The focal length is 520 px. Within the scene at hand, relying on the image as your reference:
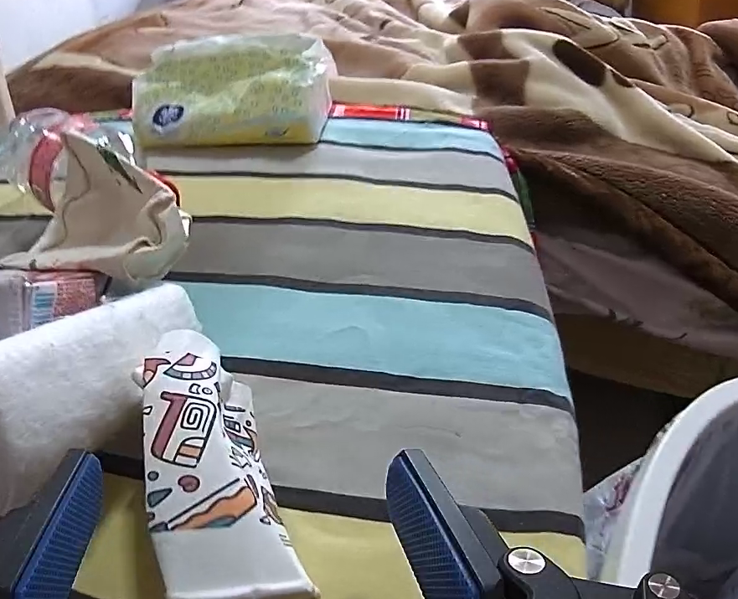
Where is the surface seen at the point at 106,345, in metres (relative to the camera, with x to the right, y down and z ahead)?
(-0.072, 0.012, 0.128)

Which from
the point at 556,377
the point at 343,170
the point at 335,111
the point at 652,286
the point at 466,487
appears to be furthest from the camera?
the point at 652,286

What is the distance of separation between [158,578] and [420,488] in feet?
0.284

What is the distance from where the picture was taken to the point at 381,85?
55.3 centimetres

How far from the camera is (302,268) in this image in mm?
239

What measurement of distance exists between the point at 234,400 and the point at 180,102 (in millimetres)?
257

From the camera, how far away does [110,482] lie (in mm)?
148

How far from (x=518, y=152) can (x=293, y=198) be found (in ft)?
0.774

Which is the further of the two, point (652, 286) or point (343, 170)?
point (652, 286)

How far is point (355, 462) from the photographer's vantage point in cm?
16.4

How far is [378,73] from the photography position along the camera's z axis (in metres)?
0.642

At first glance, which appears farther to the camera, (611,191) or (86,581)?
(611,191)

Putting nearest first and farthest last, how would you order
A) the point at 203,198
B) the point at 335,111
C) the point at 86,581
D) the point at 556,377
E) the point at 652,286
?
the point at 86,581, the point at 556,377, the point at 203,198, the point at 335,111, the point at 652,286

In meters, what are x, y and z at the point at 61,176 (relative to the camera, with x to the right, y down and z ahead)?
(-0.152, -0.066, 0.222)

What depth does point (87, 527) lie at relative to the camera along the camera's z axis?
9.2 cm

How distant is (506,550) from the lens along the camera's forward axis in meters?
0.083

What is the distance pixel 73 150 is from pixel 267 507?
19.0cm

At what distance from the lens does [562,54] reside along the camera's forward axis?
605 mm

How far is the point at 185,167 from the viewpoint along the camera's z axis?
31.5 centimetres

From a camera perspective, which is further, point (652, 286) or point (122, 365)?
point (652, 286)

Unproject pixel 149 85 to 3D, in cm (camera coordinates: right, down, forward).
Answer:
(-15.2, -16.0, 33.0)

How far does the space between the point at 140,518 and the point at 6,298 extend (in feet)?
0.266

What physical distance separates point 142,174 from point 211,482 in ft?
0.422
